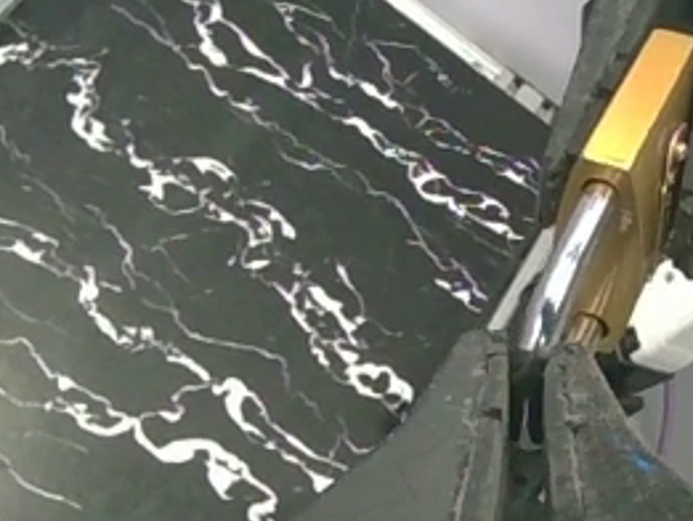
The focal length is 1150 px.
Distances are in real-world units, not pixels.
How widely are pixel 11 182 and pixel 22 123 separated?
41 millimetres

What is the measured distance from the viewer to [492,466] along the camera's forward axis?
101mm

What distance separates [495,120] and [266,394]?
0.29 metres

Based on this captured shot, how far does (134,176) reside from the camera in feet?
2.37

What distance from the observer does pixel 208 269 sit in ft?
2.33

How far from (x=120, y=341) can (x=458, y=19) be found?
388 mm

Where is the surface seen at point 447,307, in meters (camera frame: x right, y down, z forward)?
(0.069, 0.030, 0.762)

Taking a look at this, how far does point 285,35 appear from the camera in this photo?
2.682 ft

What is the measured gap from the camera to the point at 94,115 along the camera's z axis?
0.73 meters

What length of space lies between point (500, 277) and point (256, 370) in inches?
7.60

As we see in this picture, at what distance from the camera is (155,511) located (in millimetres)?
633

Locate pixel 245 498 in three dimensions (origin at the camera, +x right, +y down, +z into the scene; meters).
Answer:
(-0.052, 0.130, 0.654)

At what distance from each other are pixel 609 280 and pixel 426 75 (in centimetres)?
71.0

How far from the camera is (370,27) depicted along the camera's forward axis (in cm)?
85.1

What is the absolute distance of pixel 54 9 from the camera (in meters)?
0.75

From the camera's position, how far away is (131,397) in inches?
25.89

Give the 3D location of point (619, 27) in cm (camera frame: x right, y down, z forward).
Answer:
(4.0, -3.4, 16.4)
